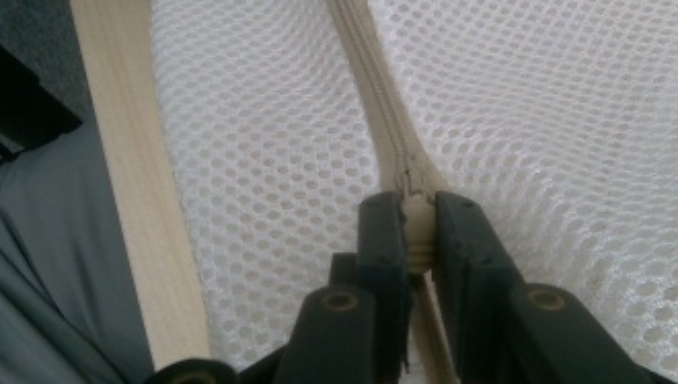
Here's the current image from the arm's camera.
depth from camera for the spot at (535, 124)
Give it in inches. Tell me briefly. Maybe 5.5 inches.
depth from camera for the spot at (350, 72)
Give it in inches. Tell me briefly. Maybe 5.0 inches.
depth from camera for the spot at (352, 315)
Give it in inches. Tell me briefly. Maybe 2.5 inches.
